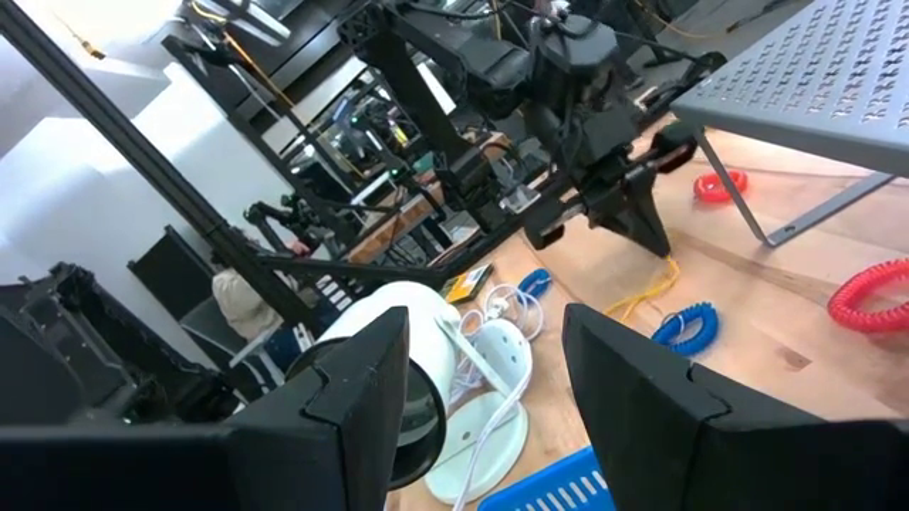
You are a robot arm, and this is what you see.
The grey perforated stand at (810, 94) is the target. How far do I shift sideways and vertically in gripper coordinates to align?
156 millimeters right and 51 millimeters up.

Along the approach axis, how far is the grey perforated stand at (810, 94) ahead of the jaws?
131 millimeters.

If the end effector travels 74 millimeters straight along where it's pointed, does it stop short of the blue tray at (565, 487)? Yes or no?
Yes.

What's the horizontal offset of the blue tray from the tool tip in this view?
50 millimeters right.

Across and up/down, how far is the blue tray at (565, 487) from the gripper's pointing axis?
50 millimeters right and 149 millimeters down.

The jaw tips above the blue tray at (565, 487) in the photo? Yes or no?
Yes.

